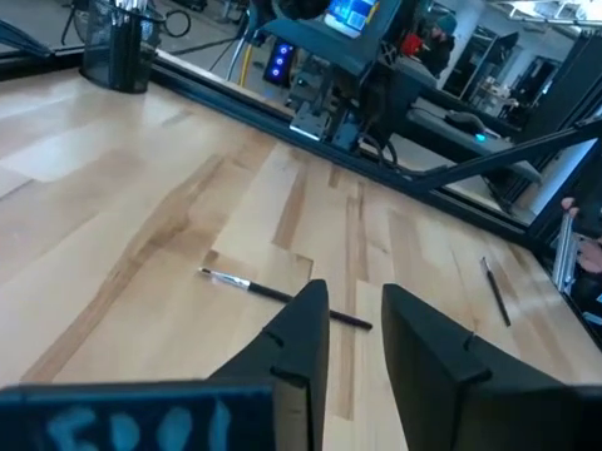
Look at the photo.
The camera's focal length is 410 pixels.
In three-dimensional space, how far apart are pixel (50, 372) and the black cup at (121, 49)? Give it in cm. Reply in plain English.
approx 43.0 cm
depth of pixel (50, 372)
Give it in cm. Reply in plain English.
Approximately 20.7 cm.
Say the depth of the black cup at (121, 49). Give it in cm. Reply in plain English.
It's about 50.9 cm away.
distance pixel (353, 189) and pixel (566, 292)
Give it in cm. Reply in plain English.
Estimated: 34.1 cm.
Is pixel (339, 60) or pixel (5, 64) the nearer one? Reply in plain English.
The nearer one is pixel (5, 64).
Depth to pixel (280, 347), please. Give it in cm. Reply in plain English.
About 6.9 cm.
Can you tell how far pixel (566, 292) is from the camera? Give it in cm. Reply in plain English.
Somewhere near 55.8 cm.
